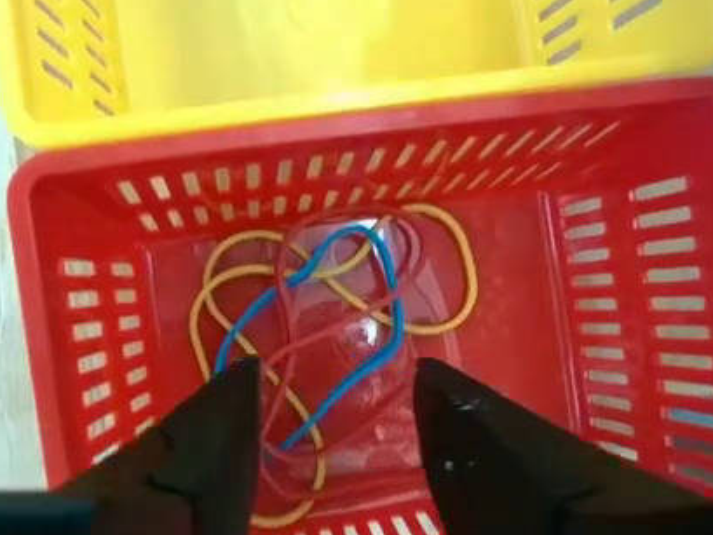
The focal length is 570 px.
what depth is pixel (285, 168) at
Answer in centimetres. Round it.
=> 13
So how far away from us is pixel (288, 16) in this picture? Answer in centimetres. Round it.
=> 17
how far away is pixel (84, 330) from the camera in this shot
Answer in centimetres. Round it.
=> 12
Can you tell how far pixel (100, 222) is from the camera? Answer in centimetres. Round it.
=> 13
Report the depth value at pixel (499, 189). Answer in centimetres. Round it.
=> 17
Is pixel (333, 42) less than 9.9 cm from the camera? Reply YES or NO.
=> NO
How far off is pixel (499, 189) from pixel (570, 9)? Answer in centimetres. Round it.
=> 5
